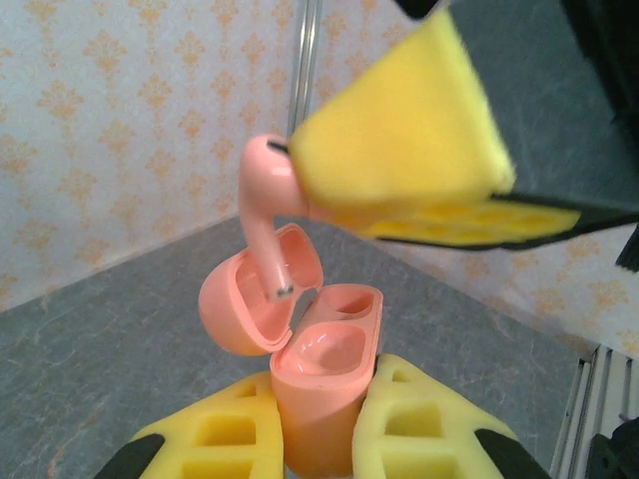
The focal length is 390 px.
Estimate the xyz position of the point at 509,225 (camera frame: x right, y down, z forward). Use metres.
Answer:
(0.044, -0.003, 0.088)

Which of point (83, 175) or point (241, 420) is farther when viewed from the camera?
point (83, 175)

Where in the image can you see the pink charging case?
(324, 370)

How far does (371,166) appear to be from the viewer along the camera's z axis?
0.071 meters

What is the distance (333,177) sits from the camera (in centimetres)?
7.1

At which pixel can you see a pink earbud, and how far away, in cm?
(262, 200), 7.4 cm

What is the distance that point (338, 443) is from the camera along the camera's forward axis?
2.98 inches

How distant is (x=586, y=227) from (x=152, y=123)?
2.239ft

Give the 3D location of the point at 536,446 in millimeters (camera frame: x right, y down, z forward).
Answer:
(289, 268, 506)

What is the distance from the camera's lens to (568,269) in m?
0.682

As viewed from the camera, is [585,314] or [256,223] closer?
[256,223]

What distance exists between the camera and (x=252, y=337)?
72 mm

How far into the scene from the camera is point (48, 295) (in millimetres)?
613

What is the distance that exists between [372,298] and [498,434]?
0.185 ft

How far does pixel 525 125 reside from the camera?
69 millimetres

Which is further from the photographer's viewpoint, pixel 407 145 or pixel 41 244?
pixel 41 244

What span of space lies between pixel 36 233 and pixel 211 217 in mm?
336

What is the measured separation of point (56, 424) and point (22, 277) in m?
0.258

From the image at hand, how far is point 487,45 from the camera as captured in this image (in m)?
0.070
